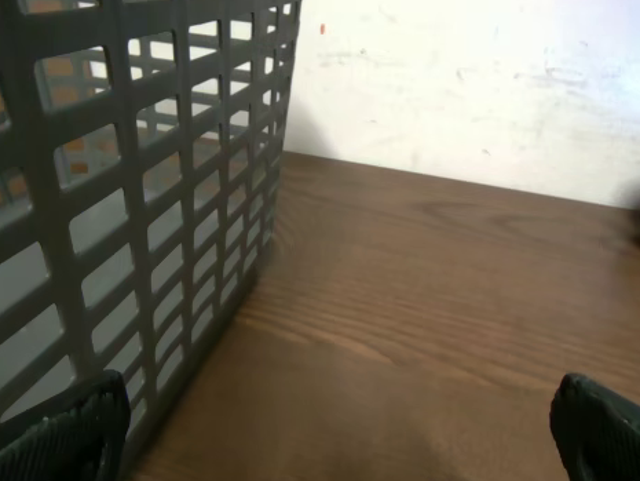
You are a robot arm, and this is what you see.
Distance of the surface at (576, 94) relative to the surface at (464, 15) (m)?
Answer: It comes to 0.157m.
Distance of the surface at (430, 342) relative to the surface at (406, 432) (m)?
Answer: It comes to 0.082m.
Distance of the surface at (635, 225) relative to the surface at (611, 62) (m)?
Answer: It comes to 0.187m.
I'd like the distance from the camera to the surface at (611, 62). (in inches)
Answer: About 18.8in.
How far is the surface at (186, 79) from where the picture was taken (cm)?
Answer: Maybe 17.3cm.
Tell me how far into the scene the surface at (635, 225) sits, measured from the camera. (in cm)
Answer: 50.7cm from the camera.
